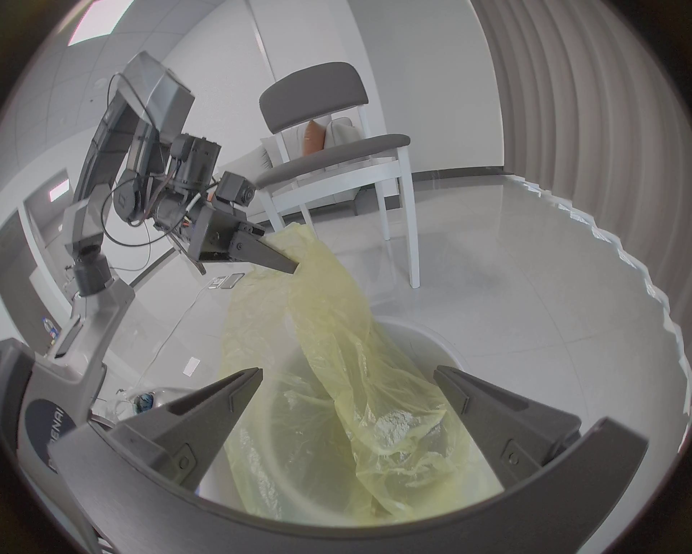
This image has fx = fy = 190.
Give me the depth of the spot at x=493, y=304. Use a full sentence.

The spot at x=493, y=304 lies at roughly 45.1 cm from the camera.

How far off is the spot at x=246, y=173 from the spot at x=493, y=304? Use a full sentence.

Taking depth into account, the spot at x=493, y=304 and the spot at x=246, y=173 are 220.8 cm apart.

Of the spot at x=246, y=173 and the spot at x=381, y=114, which lies nearer to the camera? Use a full sentence.

Of the two, the spot at x=246, y=173 and the spot at x=381, y=114, the one nearest the camera is the spot at x=381, y=114.

What margin of depth does the spot at x=452, y=232 have over the spot at x=418, y=306? Use a full sentence.

With the spot at x=418, y=306 set to zero depth, the spot at x=452, y=232 sits at 27.3 cm.

How much is the distance from the spot at x=452, y=232 to the spot at x=431, y=212? Use a full sentence.

The spot at x=452, y=232 and the spot at x=431, y=212 are 27.8 cm apart.

I'm trying to tell which is farther from the camera, the spot at x=431, y=212 or the spot at x=447, y=250. Use a full sentence.

Comparing the spot at x=447, y=250 and the spot at x=431, y=212, the more distant object is the spot at x=431, y=212.

